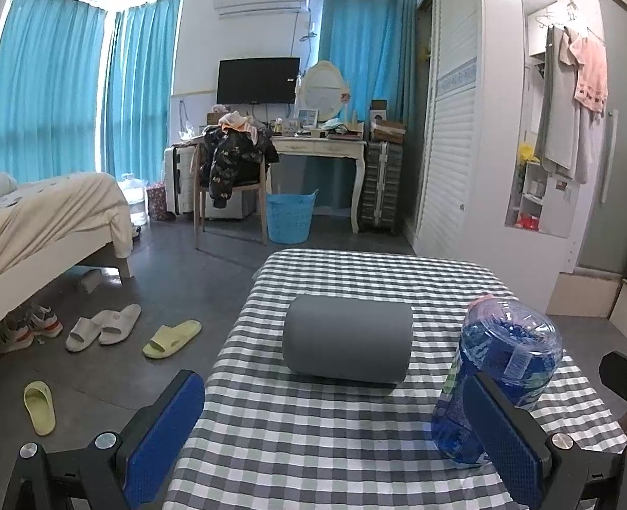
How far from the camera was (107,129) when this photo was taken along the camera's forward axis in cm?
277.7

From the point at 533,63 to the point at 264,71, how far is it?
7.000 ft

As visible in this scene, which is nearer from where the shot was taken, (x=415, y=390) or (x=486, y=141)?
(x=415, y=390)

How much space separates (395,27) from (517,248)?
2.186 meters

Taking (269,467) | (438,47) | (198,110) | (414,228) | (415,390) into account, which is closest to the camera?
(269,467)

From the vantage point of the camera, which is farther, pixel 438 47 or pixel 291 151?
pixel 291 151

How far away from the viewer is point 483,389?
0.086 metres

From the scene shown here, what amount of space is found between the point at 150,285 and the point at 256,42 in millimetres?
2255

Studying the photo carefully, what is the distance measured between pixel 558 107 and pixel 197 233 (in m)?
2.079

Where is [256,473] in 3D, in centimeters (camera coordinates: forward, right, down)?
(16.9, -4.0, 14.1)

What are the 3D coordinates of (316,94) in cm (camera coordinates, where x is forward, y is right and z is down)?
(240.2, 0.5, -133.6)

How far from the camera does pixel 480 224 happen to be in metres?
1.184

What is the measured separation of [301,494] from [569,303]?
69.85 inches

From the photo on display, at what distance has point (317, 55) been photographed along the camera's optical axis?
2.348 metres

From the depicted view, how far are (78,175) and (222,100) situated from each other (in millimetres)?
1693

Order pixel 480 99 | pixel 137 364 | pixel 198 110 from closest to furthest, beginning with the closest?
pixel 137 364 < pixel 480 99 < pixel 198 110

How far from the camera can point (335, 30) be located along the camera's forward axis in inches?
88.95

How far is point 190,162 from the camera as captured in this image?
2.386 m

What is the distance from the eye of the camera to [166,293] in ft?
4.570

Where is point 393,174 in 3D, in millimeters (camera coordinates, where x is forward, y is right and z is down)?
(2235, 578, -603)

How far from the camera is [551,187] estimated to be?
42.76 inches

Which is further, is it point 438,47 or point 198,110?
point 198,110

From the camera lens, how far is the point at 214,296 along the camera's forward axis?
4.566 feet
